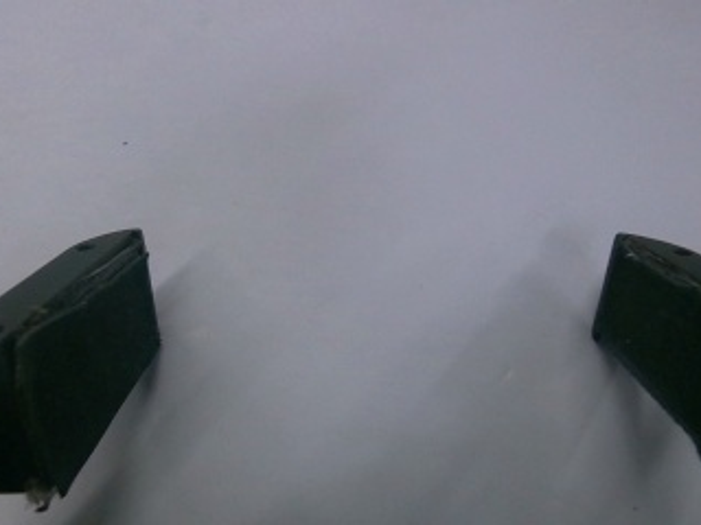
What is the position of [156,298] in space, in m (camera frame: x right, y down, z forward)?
(-0.041, 0.008, 0.100)

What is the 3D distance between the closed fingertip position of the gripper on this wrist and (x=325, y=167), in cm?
2.9

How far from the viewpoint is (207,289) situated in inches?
3.98

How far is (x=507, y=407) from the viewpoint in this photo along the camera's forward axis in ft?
0.308

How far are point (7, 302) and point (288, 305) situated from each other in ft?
0.164

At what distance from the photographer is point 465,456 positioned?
9.0cm

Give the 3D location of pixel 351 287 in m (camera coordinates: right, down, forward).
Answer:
(0.000, 0.005, 0.103)

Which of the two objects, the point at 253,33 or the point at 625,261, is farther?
the point at 253,33

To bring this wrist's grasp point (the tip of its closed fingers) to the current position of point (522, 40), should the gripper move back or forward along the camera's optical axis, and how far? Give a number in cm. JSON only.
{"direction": "forward", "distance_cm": 2.2}

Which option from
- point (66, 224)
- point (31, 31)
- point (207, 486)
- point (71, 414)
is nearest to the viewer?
point (71, 414)

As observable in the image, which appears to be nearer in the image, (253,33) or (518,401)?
(518,401)

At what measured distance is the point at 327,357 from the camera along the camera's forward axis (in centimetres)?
9.6

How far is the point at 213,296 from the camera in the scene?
10.1cm

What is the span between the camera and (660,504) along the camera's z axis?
88mm

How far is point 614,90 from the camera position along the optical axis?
12.8 cm

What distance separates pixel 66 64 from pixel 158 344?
85 mm

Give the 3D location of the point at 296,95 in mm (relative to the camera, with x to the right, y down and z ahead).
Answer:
(-14, -44, 123)

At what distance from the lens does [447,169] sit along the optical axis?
11.6 centimetres

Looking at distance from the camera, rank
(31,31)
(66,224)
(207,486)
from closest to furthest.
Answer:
(207,486) < (66,224) < (31,31)

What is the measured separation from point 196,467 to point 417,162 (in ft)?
0.269

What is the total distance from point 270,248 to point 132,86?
0.200ft

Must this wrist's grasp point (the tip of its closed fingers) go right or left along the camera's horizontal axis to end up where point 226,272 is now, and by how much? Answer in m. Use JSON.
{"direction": "left", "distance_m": 0.035}

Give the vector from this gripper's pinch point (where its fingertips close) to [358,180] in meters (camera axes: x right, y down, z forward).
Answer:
(-0.007, -0.022, 0.002)

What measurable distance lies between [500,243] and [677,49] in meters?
0.086

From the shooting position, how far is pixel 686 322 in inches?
2.79

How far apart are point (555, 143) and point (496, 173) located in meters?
0.019

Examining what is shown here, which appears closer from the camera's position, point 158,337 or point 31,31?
point 158,337
